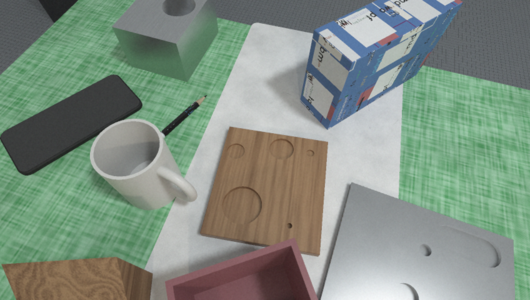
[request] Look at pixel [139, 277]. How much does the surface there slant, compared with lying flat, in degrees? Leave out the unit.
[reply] 90
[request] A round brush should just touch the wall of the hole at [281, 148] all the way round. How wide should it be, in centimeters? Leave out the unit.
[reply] 3.0
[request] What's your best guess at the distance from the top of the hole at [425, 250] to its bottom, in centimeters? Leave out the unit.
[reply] 0.6
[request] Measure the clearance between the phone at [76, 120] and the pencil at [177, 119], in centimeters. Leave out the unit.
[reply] 5.1
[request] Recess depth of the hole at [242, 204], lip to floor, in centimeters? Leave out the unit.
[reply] 0.6
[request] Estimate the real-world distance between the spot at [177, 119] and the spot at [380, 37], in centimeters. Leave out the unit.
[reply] 25.7
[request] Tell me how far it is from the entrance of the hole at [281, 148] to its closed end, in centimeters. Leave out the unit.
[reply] 0.4
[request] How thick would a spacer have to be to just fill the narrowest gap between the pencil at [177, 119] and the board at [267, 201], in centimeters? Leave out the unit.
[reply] 5.7
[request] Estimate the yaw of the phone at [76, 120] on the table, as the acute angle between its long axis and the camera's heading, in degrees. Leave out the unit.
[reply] 45
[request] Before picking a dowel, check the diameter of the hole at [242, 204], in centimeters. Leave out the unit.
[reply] 4.4
